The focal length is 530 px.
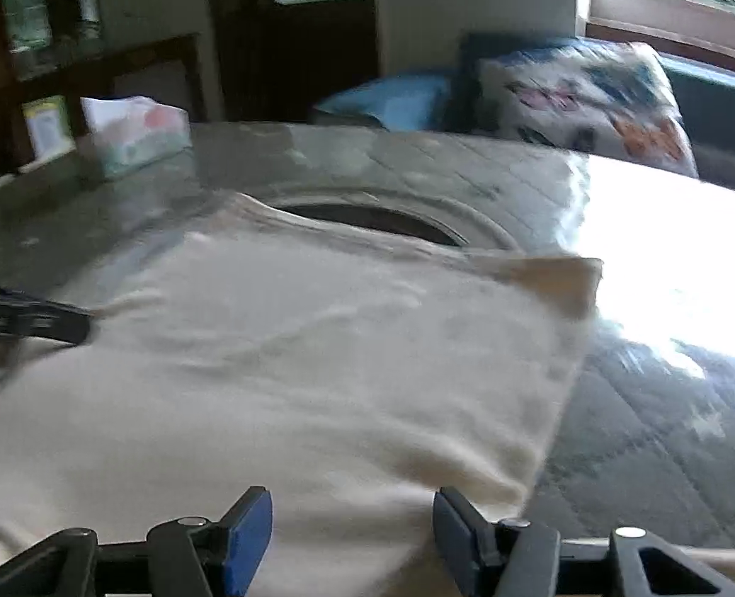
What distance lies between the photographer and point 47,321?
0.239 meters

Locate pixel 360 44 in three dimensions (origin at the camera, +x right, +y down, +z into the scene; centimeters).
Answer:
(-2.5, -112.6, 214.2)

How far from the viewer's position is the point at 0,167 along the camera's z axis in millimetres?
3586

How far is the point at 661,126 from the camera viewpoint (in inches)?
51.94

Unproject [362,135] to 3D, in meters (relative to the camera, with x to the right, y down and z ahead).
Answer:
(-0.005, -0.193, 0.603)

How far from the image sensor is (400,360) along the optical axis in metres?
0.253

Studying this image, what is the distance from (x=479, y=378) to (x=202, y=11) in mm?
2576

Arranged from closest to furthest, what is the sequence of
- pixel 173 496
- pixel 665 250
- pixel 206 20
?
pixel 173 496 < pixel 665 250 < pixel 206 20

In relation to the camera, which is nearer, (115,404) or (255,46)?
(115,404)

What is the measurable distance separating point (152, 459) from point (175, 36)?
261.0 centimetres

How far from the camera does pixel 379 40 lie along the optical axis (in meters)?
1.964

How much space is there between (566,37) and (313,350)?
73.73 inches

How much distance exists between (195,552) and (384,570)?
0.296ft

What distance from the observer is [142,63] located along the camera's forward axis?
7.012ft

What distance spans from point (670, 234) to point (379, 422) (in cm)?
30.6

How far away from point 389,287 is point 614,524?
187 millimetres

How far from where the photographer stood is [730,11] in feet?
5.515

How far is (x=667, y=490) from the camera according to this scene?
17.8 cm

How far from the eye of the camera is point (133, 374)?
10.03 inches

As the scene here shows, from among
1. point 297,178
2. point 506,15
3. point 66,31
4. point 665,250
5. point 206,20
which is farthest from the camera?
point 66,31

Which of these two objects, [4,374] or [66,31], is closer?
[4,374]

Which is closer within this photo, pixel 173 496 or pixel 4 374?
pixel 173 496

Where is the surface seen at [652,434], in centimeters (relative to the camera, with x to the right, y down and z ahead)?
(12.7, 5.6, 20.4)
